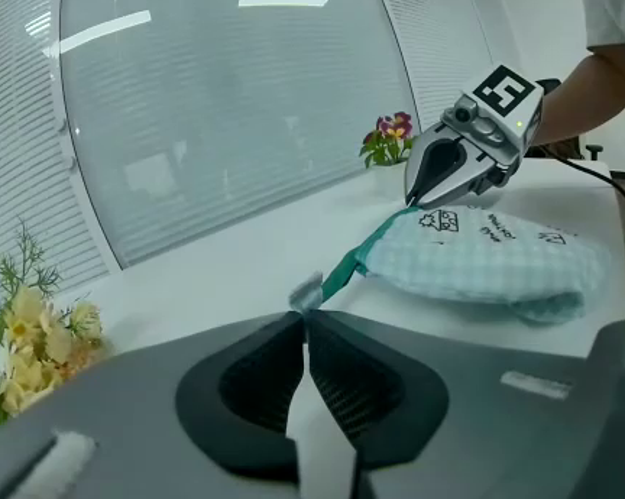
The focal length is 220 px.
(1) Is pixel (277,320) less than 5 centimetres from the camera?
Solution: no
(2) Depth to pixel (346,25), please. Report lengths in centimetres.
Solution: The camera is 47.1 centimetres from pixel (346,25).
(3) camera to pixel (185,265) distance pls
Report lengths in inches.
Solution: The camera is 14.7 inches from pixel (185,265).
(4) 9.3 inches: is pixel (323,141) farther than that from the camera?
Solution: yes
